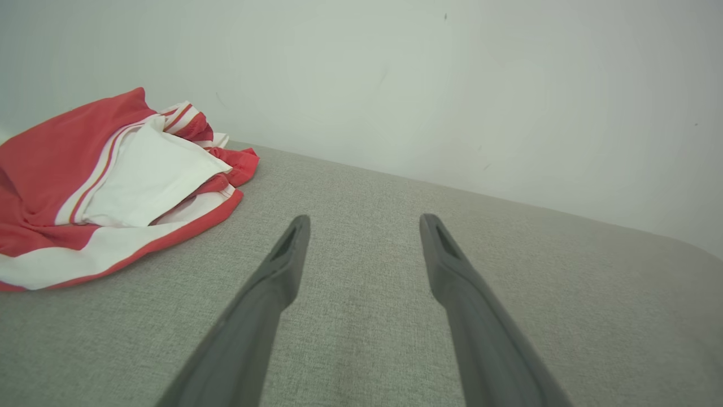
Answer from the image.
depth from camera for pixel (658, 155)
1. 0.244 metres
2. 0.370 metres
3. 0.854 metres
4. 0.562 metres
4.

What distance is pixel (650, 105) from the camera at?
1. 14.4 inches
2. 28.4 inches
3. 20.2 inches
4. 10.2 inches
3.

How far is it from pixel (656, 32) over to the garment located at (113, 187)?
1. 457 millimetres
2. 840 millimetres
2.

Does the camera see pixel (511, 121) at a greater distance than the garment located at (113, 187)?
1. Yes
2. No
1.

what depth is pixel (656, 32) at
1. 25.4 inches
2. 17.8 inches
2.

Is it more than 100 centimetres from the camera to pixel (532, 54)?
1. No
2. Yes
1.

